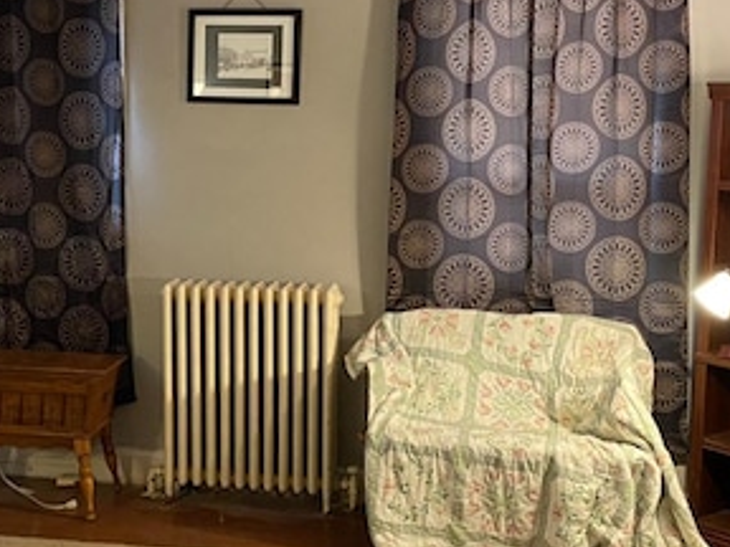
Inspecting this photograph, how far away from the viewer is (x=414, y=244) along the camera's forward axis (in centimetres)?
447

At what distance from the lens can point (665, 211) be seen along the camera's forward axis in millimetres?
4364

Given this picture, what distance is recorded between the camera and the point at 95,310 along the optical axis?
4661 mm

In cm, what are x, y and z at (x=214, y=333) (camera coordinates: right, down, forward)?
(-59, 23, 445)

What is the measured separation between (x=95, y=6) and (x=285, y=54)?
31.4 inches

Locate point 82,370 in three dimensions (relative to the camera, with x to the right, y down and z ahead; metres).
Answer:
(-1.08, 0.37, 4.29)

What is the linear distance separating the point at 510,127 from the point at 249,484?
172 cm

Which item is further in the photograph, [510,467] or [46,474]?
[46,474]

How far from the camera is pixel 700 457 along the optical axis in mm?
4241

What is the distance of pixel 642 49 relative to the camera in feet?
14.1

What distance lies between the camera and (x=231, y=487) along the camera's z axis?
15.2 feet

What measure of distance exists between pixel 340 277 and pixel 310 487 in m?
0.84

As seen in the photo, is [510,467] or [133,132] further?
[133,132]

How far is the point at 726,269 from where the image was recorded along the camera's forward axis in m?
4.08

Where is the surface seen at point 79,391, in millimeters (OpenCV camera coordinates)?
(-1064, 442, 4194)

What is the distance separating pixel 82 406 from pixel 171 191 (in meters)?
0.98

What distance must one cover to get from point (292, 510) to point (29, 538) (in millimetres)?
1038

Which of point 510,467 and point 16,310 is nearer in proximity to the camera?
point 510,467

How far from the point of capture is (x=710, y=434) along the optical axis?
428 centimetres

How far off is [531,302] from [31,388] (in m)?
1.92

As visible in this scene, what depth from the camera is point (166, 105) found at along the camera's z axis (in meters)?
4.60
